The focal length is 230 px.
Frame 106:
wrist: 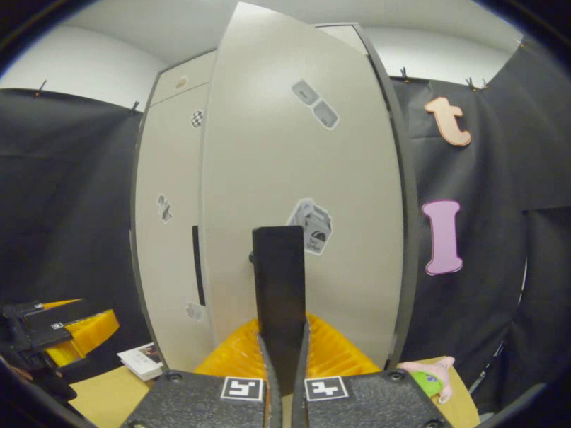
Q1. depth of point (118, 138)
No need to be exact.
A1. 78 centimetres

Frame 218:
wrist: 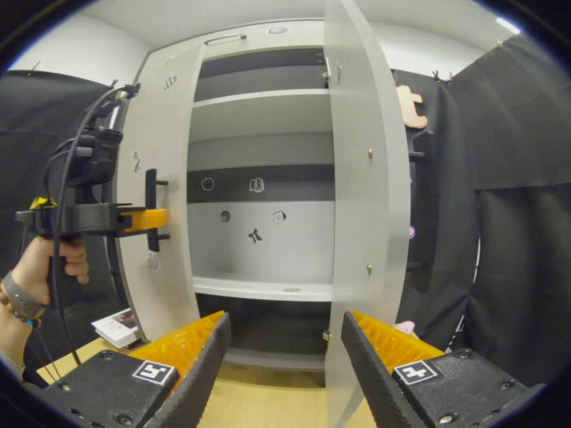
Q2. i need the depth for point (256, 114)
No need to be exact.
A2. 48 centimetres

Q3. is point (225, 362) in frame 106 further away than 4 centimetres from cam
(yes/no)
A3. yes

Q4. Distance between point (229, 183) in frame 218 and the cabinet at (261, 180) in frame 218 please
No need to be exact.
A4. 10 centimetres

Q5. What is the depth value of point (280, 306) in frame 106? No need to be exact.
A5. 11 centimetres

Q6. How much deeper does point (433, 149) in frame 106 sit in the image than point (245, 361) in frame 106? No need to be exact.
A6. 61 centimetres

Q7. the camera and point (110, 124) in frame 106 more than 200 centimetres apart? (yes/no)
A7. no

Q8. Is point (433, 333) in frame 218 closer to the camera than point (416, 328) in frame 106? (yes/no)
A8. no

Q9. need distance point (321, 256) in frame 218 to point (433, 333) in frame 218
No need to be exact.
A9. 81 centimetres

